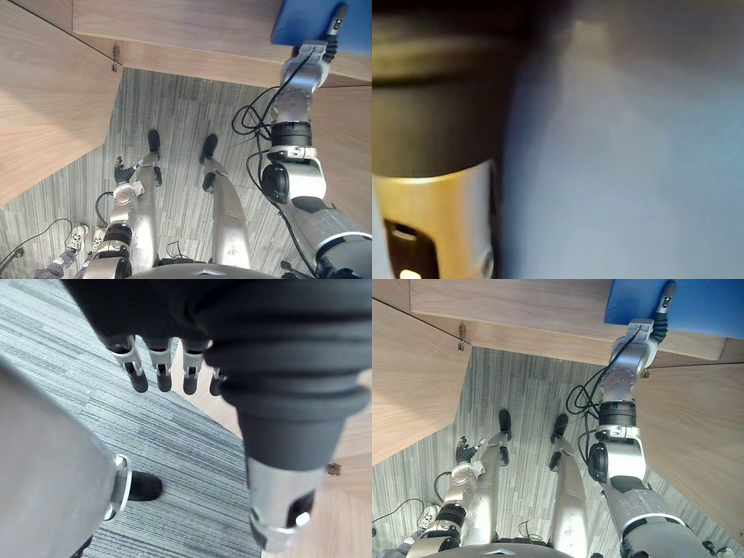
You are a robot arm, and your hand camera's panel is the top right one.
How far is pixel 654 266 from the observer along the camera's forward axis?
140mm

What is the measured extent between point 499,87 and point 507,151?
0.141 feet

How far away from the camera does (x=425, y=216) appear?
7.4cm

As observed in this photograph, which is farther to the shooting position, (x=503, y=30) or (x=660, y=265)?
(x=660, y=265)

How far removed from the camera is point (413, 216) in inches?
2.89

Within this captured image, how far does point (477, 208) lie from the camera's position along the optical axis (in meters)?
0.081

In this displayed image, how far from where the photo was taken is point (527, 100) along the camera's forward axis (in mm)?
107

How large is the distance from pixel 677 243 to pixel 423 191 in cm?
12.1

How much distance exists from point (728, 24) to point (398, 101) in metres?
0.131

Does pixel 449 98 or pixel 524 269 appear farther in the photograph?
pixel 524 269

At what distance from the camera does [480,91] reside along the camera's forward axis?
0.073 metres

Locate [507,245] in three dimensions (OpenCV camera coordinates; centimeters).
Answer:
(-2.5, 5.1, 13.0)

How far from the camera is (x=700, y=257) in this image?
0.440 feet

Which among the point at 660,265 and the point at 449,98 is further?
the point at 660,265

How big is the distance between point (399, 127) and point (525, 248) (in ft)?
0.307

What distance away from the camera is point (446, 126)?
2.75 inches

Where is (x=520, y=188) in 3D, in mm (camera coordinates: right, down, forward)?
(-17, 22, 118)

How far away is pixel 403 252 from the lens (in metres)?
0.078

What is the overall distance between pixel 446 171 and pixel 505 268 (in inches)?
3.30

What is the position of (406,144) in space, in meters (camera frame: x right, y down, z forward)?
(-0.041, 0.001, 0.068)

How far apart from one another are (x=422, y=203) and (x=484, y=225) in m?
0.021
